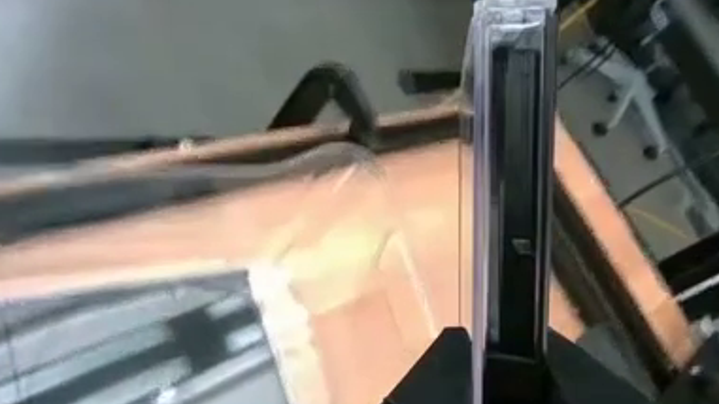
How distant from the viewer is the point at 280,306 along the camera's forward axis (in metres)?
0.396

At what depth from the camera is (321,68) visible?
1.621 ft

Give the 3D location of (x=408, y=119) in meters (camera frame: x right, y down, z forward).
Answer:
(0.043, -0.070, 0.529)

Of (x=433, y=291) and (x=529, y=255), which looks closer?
(x=529, y=255)

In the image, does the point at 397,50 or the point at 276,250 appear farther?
the point at 397,50

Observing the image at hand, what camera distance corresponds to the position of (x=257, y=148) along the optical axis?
0.433 metres

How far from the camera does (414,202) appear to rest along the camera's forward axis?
0.512 m

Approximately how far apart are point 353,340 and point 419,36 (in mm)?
2004

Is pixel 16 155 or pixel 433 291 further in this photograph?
pixel 16 155

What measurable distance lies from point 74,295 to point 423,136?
318mm

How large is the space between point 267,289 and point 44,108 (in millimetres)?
1175

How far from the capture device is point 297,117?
51.0 centimetres

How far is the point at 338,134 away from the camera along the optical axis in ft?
1.587

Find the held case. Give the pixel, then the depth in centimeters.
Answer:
(514, 146), 8.1 centimeters

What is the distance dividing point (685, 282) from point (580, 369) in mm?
860

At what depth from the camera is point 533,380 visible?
3.14 inches

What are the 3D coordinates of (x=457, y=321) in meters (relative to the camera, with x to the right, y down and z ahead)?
(0.078, 0.094, 0.470)

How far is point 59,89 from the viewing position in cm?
141.3
